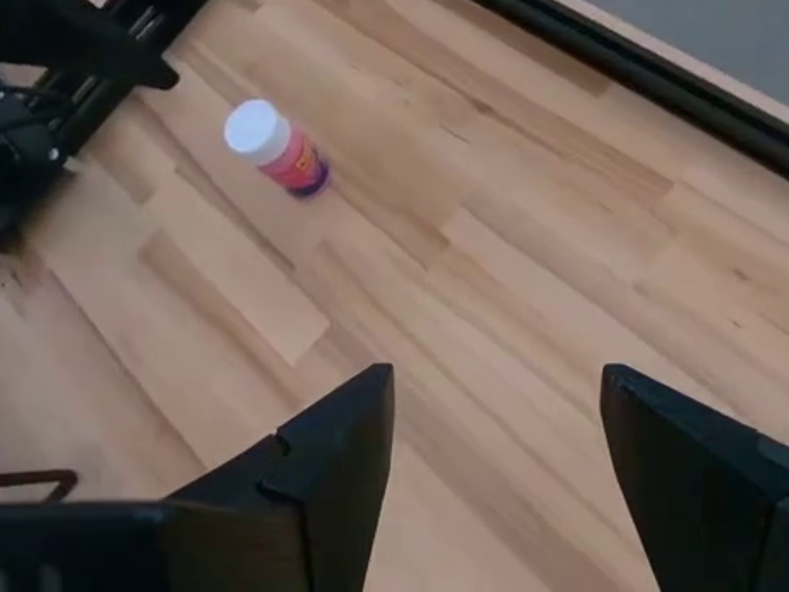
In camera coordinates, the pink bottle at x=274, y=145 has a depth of 35.1 cm.
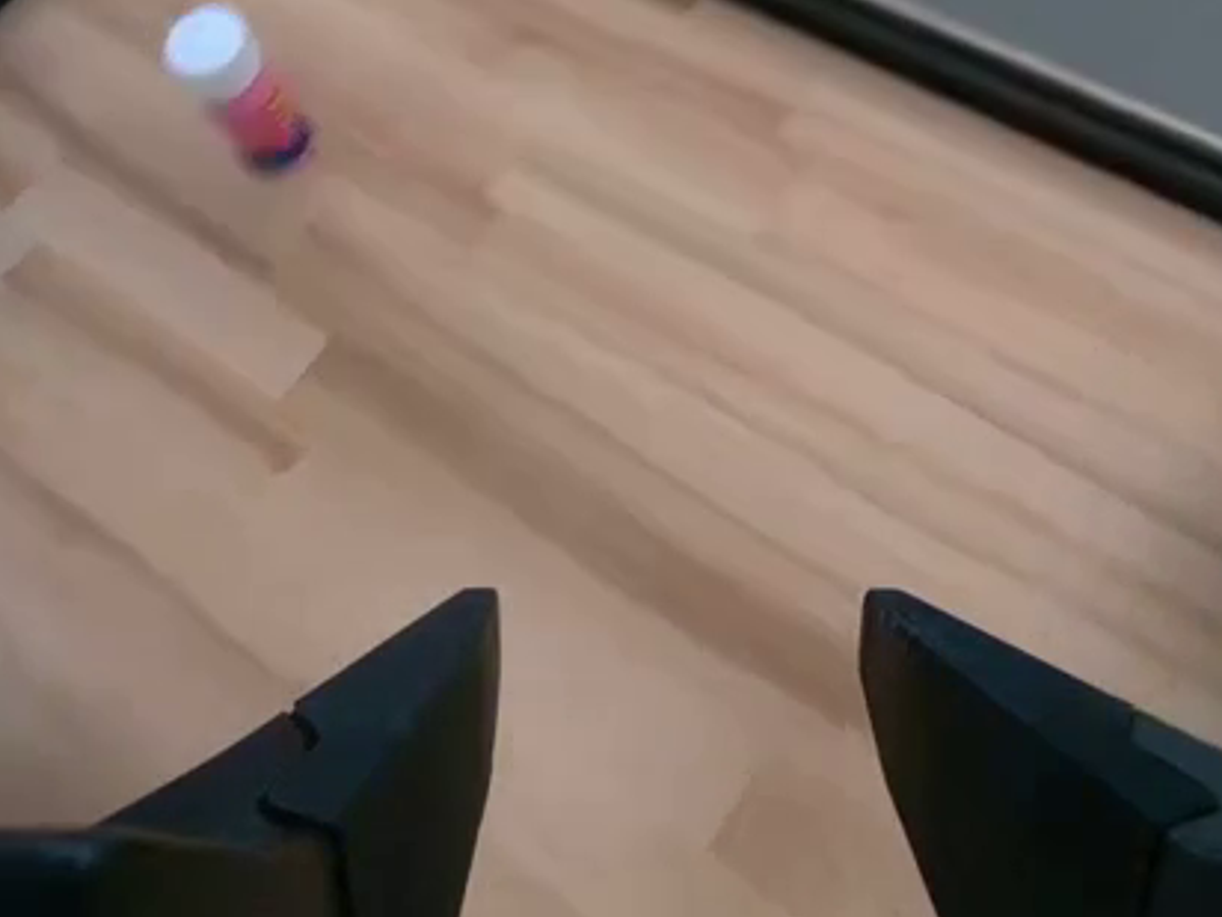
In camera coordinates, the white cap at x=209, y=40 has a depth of 42.5 cm.
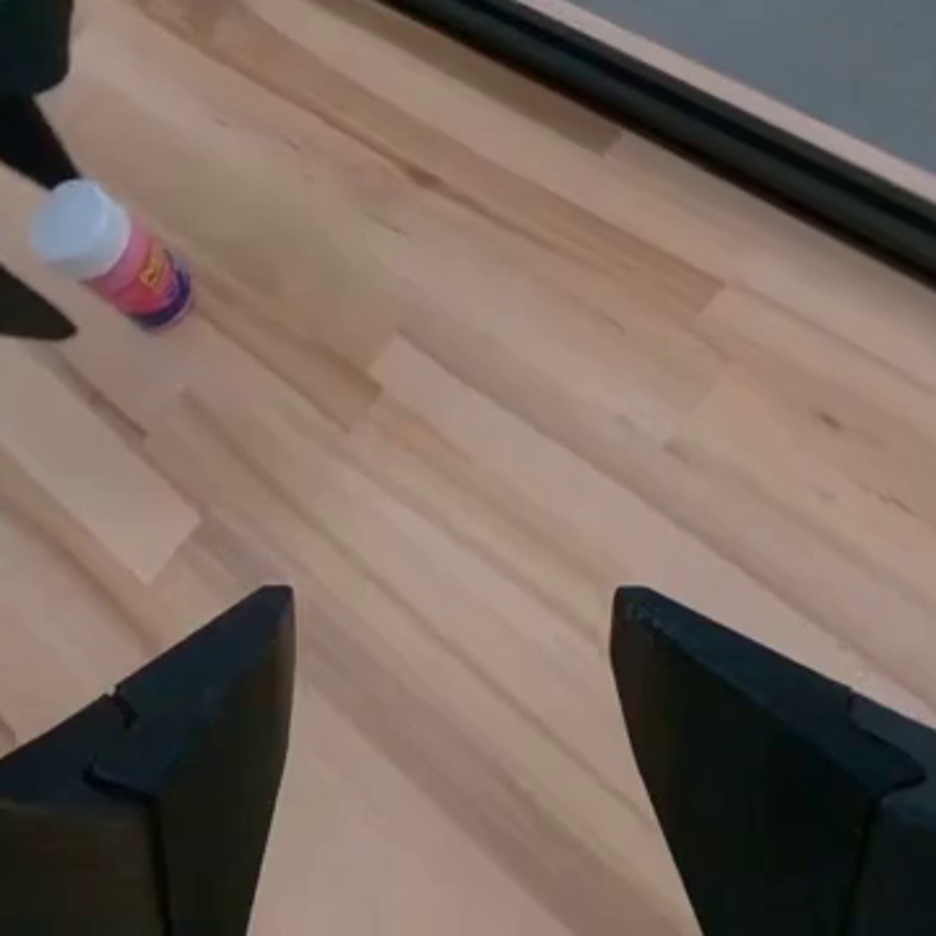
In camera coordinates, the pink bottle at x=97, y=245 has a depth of 34.9 cm.
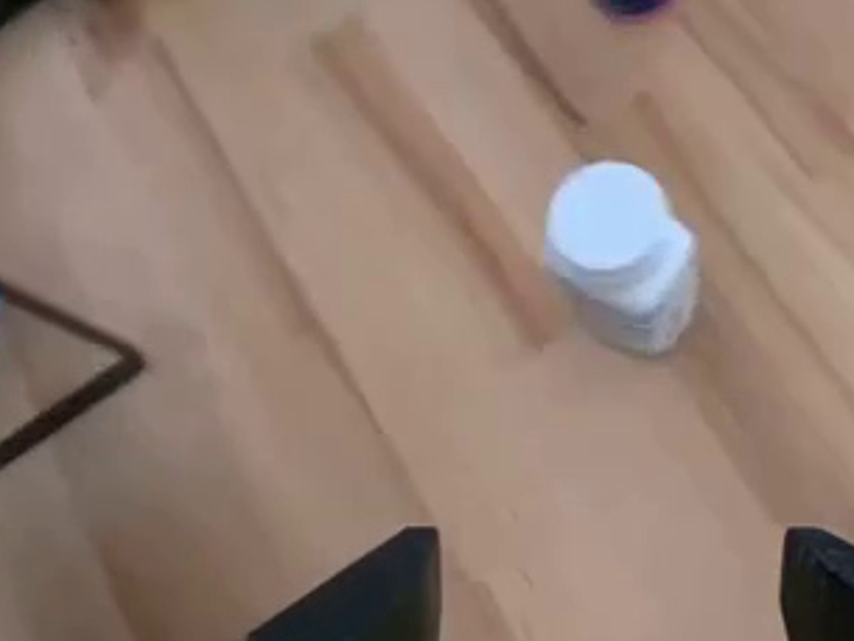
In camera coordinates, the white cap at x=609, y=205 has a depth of 29.8 cm.
